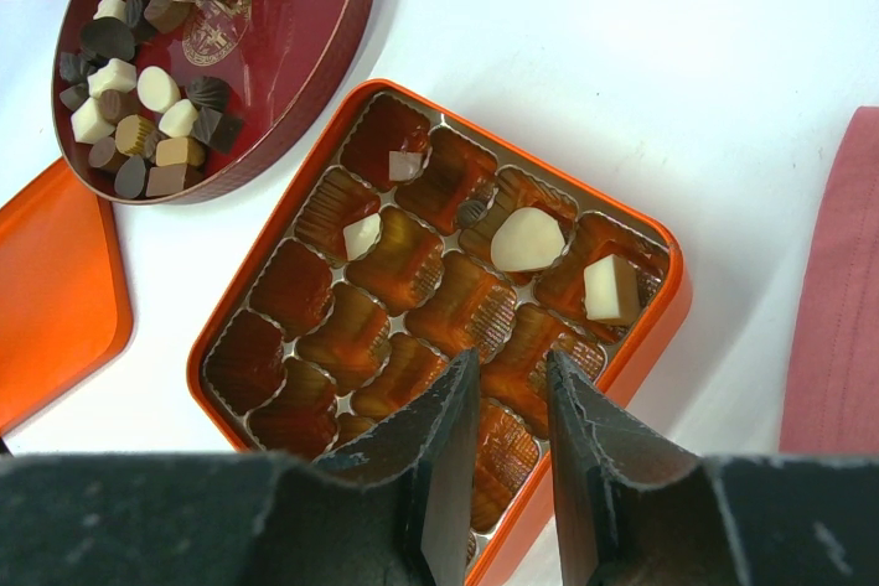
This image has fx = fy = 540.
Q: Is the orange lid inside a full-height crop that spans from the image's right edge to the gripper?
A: no
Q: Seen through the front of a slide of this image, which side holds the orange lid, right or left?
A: left
